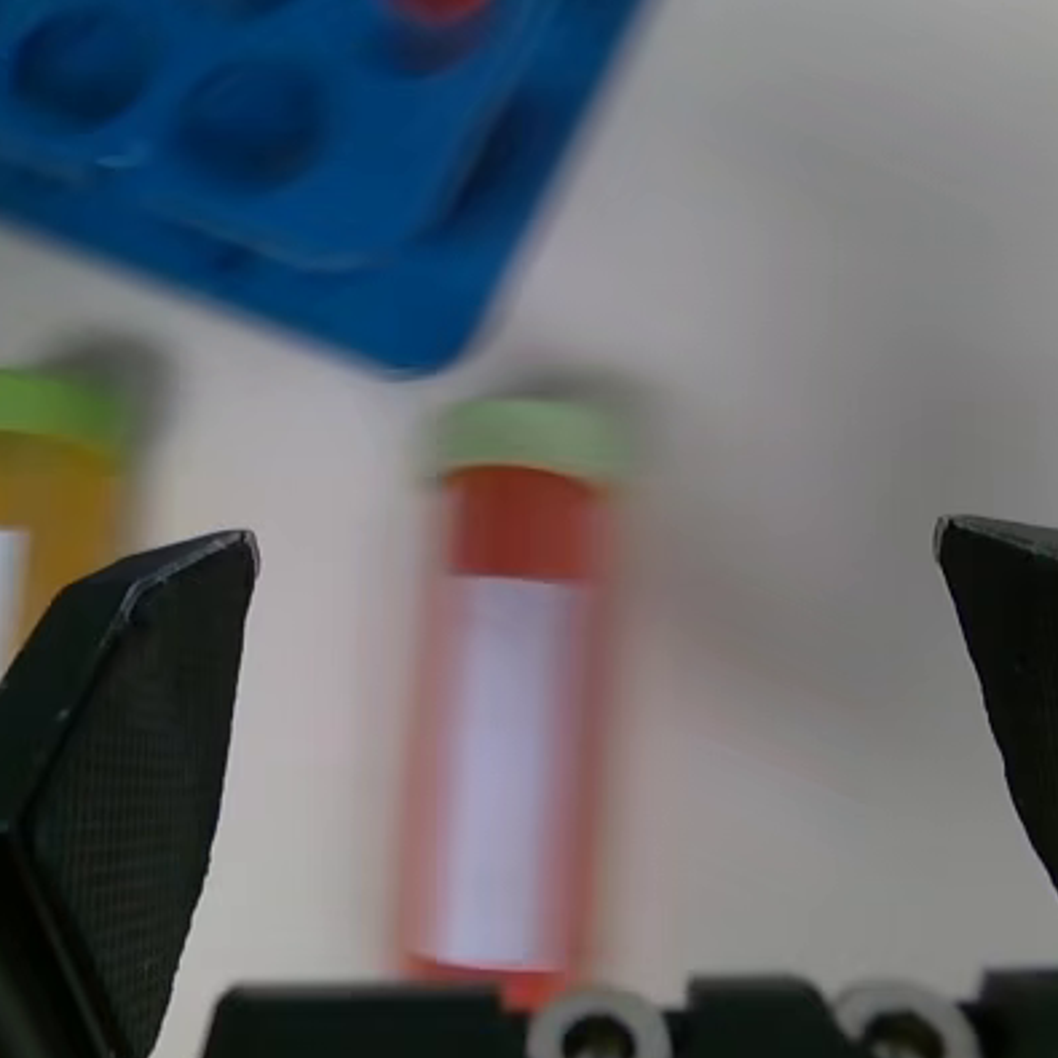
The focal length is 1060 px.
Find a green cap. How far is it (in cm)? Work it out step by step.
Location: (1, 400)
Endpoints: (22, 434), (27, 370)
Apparent size = sqrt((27 - 22)^2 + (434 - 370)^2) = 64 px
Actual size: about 1.1 cm
Depth = focal length * actual size / apparent size = 1060 * 1.1 / 64 = 18.2 cm
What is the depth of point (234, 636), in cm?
9.8
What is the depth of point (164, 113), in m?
0.177
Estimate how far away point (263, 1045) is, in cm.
5.0
